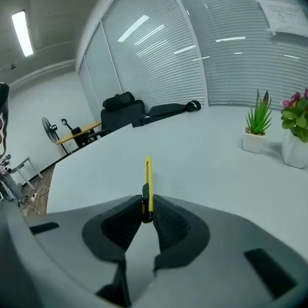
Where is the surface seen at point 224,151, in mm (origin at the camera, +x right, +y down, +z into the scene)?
(173, -4, 209)

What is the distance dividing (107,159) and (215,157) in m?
0.32

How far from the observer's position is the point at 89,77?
1511 mm

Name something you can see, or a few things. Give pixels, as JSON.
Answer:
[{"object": "utility knife", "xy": [147, 181]}]

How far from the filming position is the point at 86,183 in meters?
0.23

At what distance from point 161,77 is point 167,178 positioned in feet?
2.99

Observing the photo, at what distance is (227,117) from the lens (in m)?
0.38

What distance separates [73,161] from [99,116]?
2338 mm

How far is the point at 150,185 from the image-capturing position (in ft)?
0.41

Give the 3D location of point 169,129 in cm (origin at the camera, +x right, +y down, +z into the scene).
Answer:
(6.6, -10.6, 40.9)

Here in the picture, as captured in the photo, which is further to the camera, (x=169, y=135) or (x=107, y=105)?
(x=107, y=105)

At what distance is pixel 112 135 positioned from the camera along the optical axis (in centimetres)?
54.2

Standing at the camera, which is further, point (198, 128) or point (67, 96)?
point (67, 96)

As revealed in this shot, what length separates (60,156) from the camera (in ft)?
7.41

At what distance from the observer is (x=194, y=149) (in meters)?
0.25

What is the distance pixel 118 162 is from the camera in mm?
284

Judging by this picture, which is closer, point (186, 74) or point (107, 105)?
point (186, 74)

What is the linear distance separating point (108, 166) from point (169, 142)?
8.09 inches
